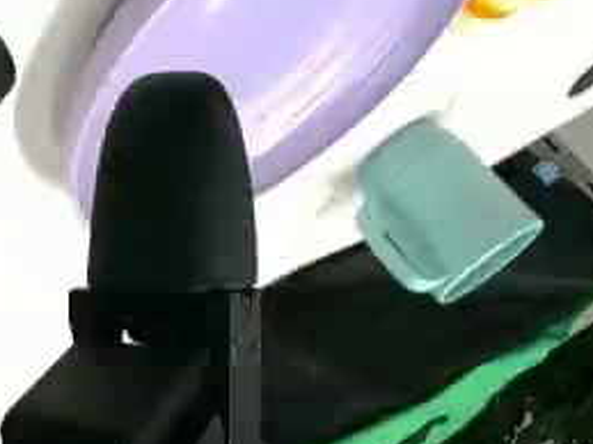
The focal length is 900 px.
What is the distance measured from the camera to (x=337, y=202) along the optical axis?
2.002 feet

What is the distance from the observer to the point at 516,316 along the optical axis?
1.14m

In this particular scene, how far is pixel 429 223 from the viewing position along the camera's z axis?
1.843 ft

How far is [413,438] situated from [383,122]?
30.51 inches

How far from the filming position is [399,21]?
0.42 metres

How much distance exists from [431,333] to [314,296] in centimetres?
15.4

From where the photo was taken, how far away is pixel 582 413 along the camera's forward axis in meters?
3.98

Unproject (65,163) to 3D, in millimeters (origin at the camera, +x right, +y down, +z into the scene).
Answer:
(-86, -22, 329)

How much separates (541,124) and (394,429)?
453 millimetres

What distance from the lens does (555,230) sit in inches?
47.87

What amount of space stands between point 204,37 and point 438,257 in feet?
0.87

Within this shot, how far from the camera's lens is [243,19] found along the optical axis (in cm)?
34.9

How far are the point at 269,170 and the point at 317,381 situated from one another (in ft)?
1.94

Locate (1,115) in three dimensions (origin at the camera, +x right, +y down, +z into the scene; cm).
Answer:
(-9.8, -3.6, 29.3)

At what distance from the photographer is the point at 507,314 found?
3.722ft

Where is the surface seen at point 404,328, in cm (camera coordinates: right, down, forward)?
(12.0, 12.3, 106.0)

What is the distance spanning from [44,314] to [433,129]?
274 mm

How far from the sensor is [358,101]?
17.20 inches
